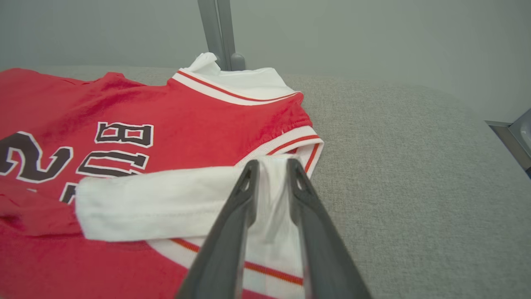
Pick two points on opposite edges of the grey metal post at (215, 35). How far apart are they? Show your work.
Actual size ≈ 6.8 cm
Edge pixels: (205, 38), (233, 31)
Size in pixels = √((233 − 205)² + (38 − 31)²) = 29 px
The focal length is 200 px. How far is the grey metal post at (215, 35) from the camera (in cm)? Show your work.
Distance from the camera = focal length × actual size ÷ size in pixels = 200 × 6.8 ÷ 29 = 46.9 cm
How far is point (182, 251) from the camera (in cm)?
12.0
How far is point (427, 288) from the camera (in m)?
0.125
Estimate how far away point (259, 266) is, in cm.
11.6
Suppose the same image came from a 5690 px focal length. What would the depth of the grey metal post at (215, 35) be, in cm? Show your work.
Distance from the camera = focal length × actual size ÷ size in pixels = 5690 × 6.8 ÷ 29 = 1334.2 cm
